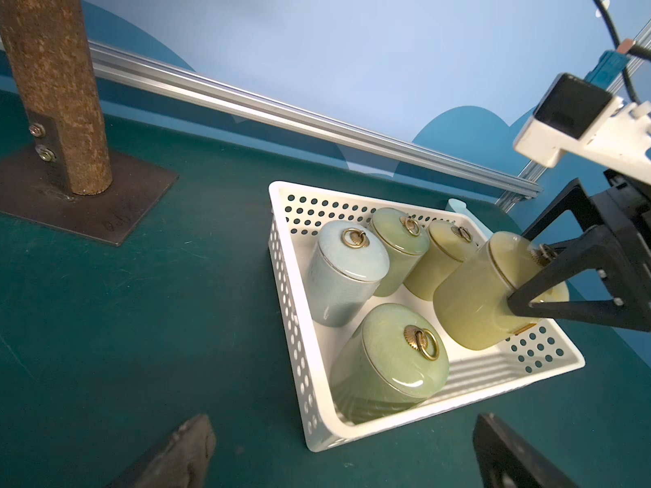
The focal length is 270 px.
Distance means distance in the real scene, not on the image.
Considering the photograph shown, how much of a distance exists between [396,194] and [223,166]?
340mm

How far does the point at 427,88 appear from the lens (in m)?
0.536

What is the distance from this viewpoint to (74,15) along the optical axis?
232 millimetres

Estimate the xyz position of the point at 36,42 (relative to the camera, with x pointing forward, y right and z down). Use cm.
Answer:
(22.7, -20.9, -13.7)

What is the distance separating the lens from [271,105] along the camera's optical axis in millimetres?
441

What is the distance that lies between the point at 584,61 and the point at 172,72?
80.1 cm

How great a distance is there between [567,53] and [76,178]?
85.3 cm

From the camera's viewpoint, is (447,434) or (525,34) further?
(525,34)

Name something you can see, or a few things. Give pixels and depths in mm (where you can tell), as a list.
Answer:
- large green canister [390, 363]: 189 mm
- pale blue canister [348, 271]: 246 mm
- shallow white perforated plastic basket [293, 304]
- yellow-olive glazed ceramic tea canister [470, 296]: 229 mm
- smaller green canister [398, 241]: 303 mm

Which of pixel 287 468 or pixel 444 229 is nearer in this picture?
pixel 287 468

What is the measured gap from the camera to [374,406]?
203 mm

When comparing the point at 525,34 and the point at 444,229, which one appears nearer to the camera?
the point at 444,229

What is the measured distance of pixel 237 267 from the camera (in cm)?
31.4

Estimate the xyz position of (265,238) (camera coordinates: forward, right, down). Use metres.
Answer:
(0.360, -0.075, -0.004)

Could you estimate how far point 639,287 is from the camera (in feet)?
0.452

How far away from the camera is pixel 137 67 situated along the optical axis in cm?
36.8

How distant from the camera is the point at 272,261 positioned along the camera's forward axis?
0.320 m

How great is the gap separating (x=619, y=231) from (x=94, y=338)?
0.374 m
